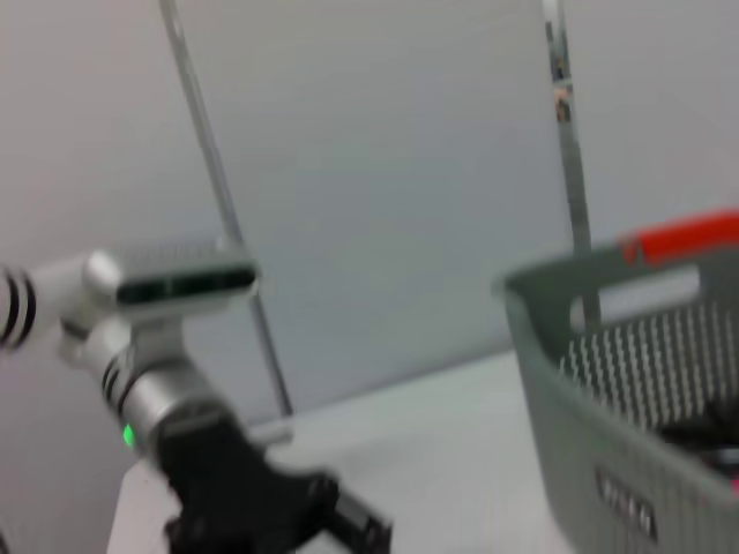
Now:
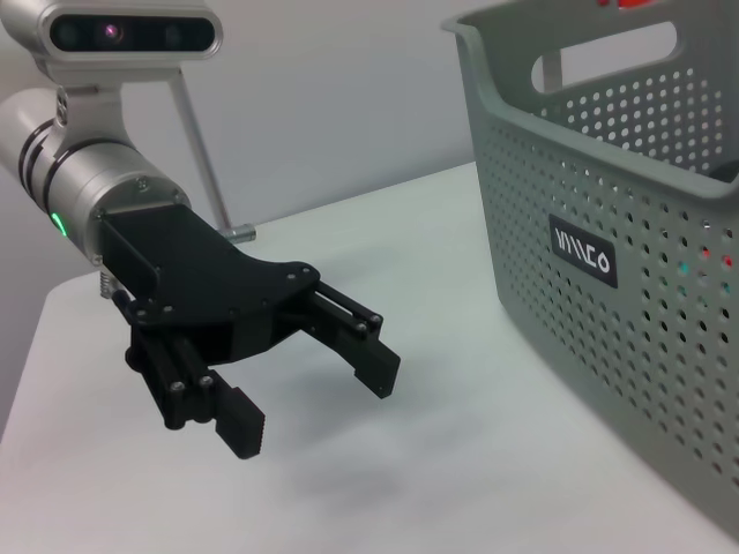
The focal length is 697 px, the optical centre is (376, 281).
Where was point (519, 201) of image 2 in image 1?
[566, 439]
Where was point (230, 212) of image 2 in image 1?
[290, 392]
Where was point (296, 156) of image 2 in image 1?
[352, 342]
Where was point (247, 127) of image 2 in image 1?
[311, 317]
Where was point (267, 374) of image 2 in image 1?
out of view
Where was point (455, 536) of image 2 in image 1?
out of view
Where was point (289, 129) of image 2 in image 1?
[347, 319]
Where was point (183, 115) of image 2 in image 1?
[255, 308]
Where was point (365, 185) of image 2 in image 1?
[415, 368]
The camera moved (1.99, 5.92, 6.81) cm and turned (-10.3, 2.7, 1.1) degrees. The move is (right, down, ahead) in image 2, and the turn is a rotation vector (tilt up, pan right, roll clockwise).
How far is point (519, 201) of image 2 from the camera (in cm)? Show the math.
Same point in image 1: (566, 439)
Lens distortion: small
Without the rotation = (566, 439) rotated by (10.3, -2.7, -1.1) degrees = (529, 307)
Parallax in y = 307 - 201 = 106 px
Pixels from centre = 307 - 281 = 26 px
Depth = (focal length * move down - pixels from centre * move ahead) / parallax = (697 * 5.92 - 26 * 6.81) / 106 = (4126.24 - 177.06) / 106 = 3949.18 / 106 = 37.3 cm
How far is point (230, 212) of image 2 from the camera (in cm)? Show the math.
Same point in image 1: (290, 392)
Lens distortion: small
Without the rotation = (290, 392) rotated by (10.3, -2.7, -1.1) degrees = (259, 268)
Parallax in y = 268 - 212 = 56 px
Pixels from centre = 268 - 281 = -13 px
Depth = (focal length * move down - pixels from centre * move ahead) / parallax = (697 * 5.92 - (-13) * 6.81) / 56 = (4126.24 - (-88.53)) / 56 = 4214.77 / 56 = 75.3 cm
